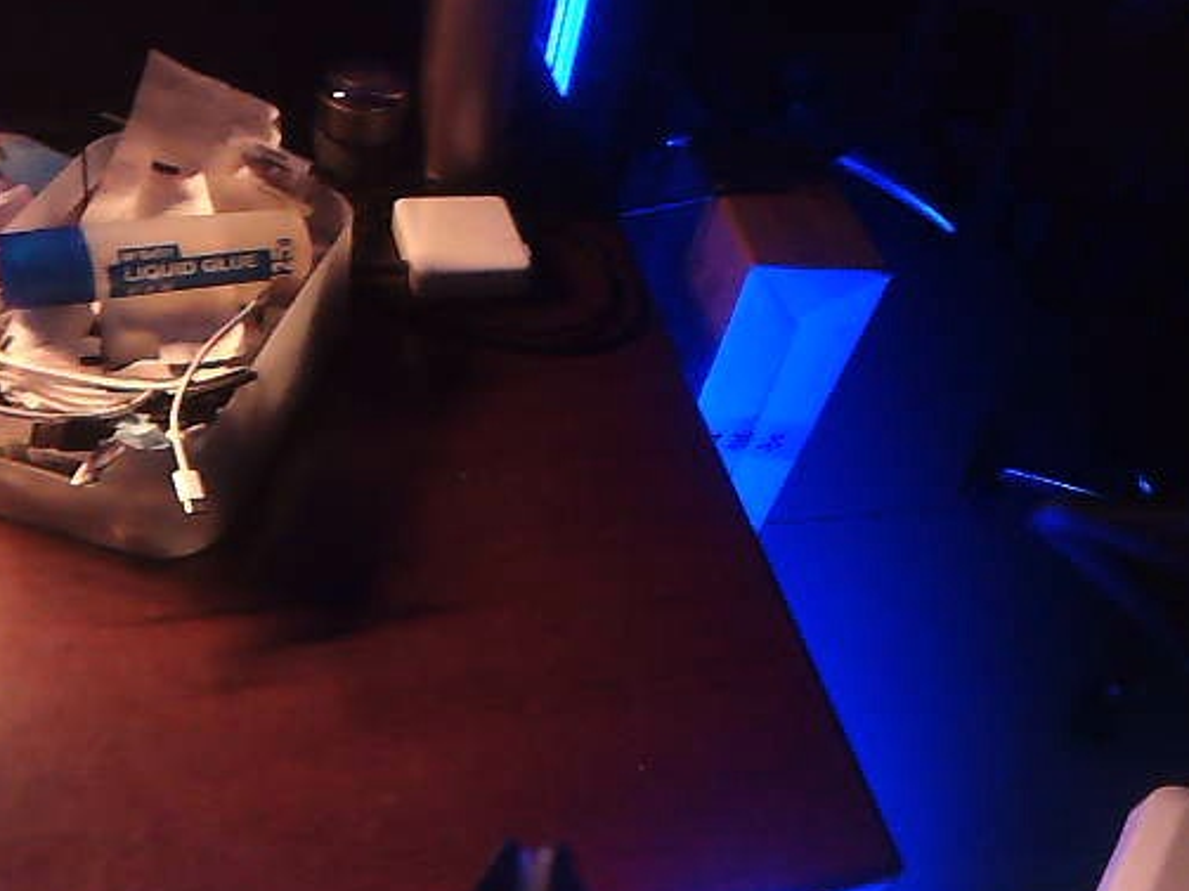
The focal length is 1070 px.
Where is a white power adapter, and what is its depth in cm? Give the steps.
Position in the image: (462, 246)
Edge pixels: (398, 246), (525, 246)
Size in the image = 525 − 398 = 127 px
Actual size ≈ 8.4 cm
Distance = focal length × actual size / size in the image = 1070 × 8.4 / 127 = 70.8 cm
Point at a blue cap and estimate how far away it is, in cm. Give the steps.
Position in the image: (41, 265)
Edge pixels: (38, 231), (46, 306)
Size in the image = √((46 − 38)² + (306 − 231)²) = 75 px
Actual size ≈ 3.6 cm
Distance = focal length × actual size / size in the image = 1070 × 3.6 / 75 = 51.4 cm
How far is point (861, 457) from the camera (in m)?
1.844
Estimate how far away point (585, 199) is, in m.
0.821
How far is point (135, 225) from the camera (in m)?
0.542
